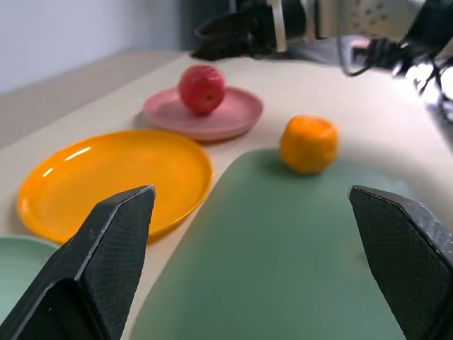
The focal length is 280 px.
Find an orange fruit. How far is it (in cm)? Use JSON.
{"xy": [308, 142], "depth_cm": 31.8}
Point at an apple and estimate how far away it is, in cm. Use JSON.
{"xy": [202, 83], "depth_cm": 43.5}
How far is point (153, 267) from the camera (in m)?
0.240
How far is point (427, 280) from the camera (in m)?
0.063
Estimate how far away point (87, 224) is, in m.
0.069
